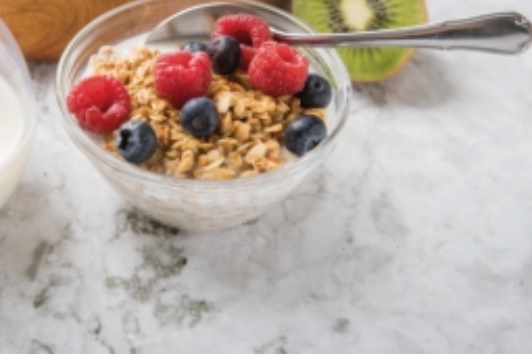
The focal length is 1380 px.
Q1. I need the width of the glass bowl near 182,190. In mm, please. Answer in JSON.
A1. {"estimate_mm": 103}

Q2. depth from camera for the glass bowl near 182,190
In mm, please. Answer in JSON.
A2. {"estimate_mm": 510}

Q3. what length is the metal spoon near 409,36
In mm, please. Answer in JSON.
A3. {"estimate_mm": 148}

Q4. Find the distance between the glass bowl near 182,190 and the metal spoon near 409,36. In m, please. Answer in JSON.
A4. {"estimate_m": 0.118}

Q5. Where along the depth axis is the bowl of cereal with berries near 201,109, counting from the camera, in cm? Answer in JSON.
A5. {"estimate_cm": 52.7}

